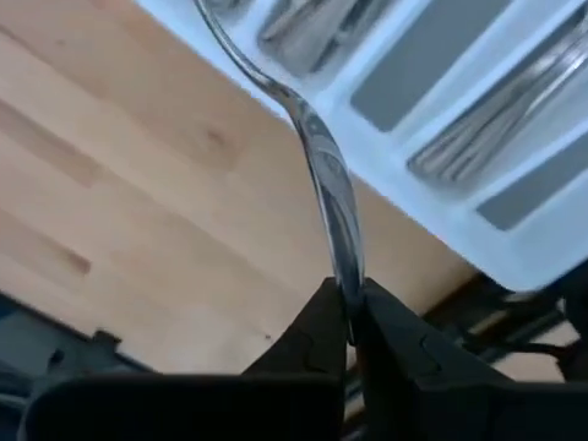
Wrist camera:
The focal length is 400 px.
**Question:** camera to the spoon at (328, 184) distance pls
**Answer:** 0.100 metres

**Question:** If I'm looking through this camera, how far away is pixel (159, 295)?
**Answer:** 0.358 metres

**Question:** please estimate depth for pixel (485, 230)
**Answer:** 0.275 metres

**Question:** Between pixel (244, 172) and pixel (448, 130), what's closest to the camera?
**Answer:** Pixel (448, 130)

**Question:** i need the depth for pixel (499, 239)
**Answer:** 0.280 metres

